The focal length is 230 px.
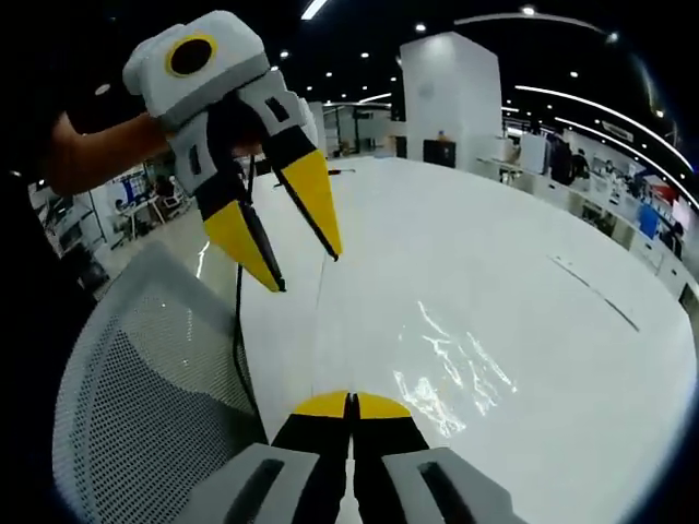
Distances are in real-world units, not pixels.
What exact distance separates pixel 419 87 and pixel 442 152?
1.023 metres

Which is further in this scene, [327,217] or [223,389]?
[223,389]

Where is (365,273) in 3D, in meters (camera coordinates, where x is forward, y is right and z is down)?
(0.369, 0.025, -0.007)

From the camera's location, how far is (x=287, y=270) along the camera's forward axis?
39.6cm

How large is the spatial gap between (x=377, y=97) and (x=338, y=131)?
52.51 inches

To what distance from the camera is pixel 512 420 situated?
149 millimetres

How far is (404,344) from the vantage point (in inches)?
9.85

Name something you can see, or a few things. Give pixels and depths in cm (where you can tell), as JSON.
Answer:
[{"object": "broad white table", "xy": [524, 295], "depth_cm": 28.8}, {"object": "clear zip bag", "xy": [453, 366]}]

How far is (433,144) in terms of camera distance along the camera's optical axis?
218.3cm

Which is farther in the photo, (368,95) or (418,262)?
(368,95)

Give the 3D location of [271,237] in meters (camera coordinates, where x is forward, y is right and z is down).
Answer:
(0.517, -0.186, -0.097)

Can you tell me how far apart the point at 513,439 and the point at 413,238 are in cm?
40.2

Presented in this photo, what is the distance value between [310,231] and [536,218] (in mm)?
709

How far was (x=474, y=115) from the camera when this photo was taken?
187.8cm

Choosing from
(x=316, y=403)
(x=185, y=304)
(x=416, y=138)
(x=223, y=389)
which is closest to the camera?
(x=316, y=403)

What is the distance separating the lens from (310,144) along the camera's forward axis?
0.307 ft

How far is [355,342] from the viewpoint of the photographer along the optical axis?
0.852ft

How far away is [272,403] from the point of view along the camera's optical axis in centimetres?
19.9
